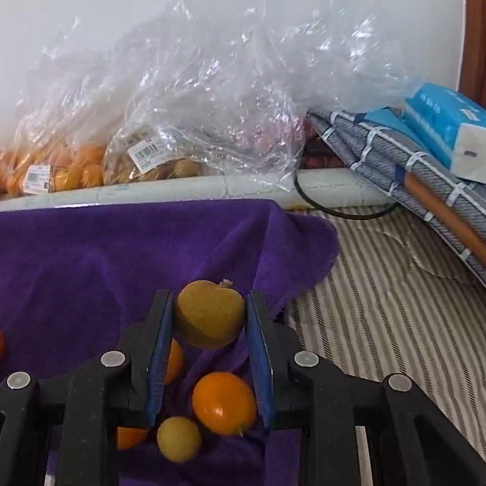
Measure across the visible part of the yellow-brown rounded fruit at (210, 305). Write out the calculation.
Actual size: about 2.6 cm
Opposite edges: (210, 281), (210, 349)
Apparent size = 349 - 281 = 68 px
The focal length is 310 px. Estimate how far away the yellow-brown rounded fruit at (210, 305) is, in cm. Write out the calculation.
Depth = focal length * actual size / apparent size = 310 * 2.6 / 68 = 11.9 cm
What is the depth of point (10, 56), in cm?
32.9
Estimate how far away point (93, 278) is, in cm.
24.1
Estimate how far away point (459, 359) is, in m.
0.145
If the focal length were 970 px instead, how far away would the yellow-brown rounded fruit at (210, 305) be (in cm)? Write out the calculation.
Depth = focal length * actual size / apparent size = 970 * 2.6 / 68 = 37.1 cm
